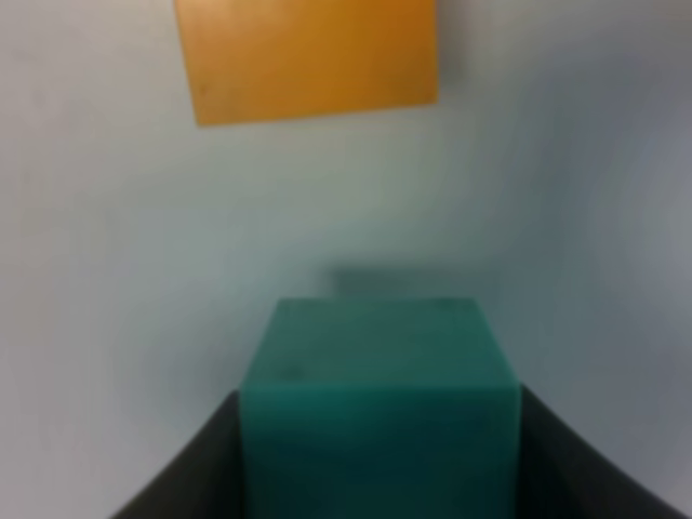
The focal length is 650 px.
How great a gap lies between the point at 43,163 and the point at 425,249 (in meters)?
0.09

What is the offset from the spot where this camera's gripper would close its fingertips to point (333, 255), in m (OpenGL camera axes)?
(-0.007, 0.033, -0.038)

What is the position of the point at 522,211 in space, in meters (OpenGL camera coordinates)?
(0.043, 0.013, -0.157)

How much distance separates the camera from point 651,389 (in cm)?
18.0

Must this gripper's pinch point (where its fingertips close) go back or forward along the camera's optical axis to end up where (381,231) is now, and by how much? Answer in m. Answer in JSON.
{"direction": "forward", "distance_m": 0.037}

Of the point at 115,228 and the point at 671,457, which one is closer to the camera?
the point at 671,457

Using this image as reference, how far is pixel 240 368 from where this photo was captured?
168 millimetres

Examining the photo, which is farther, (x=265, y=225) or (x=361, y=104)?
(x=265, y=225)

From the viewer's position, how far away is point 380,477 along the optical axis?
0.11m

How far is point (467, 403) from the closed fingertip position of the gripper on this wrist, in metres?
0.02

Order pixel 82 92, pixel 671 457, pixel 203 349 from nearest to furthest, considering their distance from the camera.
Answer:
pixel 671 457 < pixel 82 92 < pixel 203 349

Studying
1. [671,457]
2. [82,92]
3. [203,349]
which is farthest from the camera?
[203,349]

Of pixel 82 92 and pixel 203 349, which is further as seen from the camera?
pixel 203 349

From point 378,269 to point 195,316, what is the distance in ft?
0.15

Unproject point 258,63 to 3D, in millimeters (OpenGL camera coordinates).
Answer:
(-14, 33, -109)

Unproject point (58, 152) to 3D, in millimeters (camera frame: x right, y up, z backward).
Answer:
(-62, 24, -144)

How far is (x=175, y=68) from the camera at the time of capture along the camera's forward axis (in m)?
0.14

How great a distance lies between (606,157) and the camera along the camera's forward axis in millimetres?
153

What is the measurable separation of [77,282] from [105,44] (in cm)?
5.5

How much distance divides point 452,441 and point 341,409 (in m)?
0.02

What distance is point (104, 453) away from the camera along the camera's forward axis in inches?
3.92

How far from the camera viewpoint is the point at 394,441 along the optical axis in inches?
4.12

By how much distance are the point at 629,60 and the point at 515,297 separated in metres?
0.06

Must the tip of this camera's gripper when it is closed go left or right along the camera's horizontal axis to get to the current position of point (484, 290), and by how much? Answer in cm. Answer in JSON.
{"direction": "right", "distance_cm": 3.1}

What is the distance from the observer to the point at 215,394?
6.72 inches

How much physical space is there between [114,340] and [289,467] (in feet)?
0.25

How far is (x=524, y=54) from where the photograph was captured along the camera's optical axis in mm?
143
